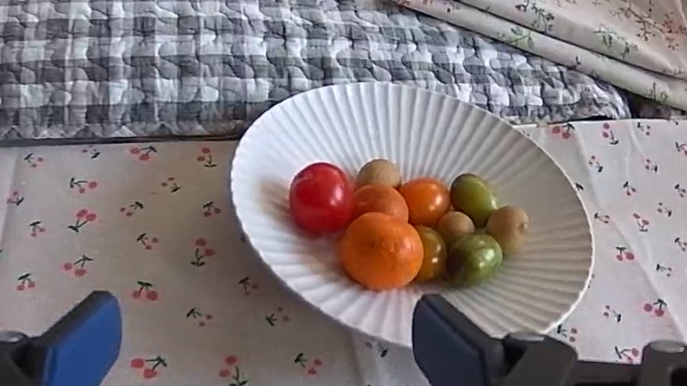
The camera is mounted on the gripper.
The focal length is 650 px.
Q: Is the width of the red tomato at (321, 189) under 20 millimeters?
A: Nope.
Q: Which direction, right or left, gets the red tomato at (321, 189) over to the white ribbed plate at (432, 134)?
A: right
